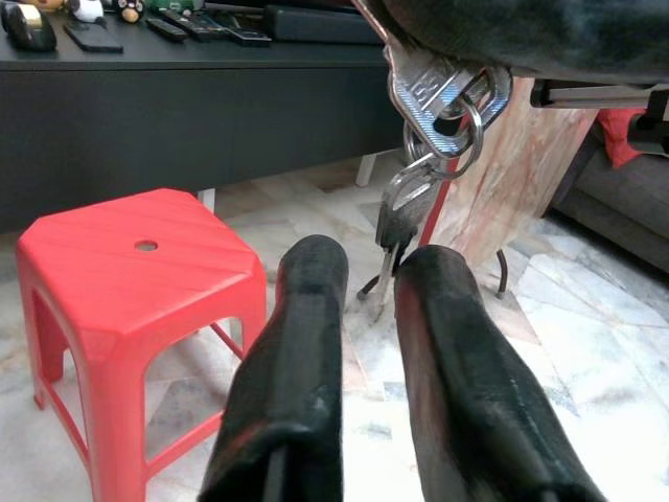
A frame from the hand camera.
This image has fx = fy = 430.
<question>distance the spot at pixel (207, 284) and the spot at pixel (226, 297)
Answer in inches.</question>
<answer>1.3 inches.</answer>
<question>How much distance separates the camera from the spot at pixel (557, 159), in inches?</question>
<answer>46.3 inches.</answer>
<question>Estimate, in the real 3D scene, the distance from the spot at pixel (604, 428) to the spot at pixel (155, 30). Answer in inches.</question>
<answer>58.7 inches.</answer>
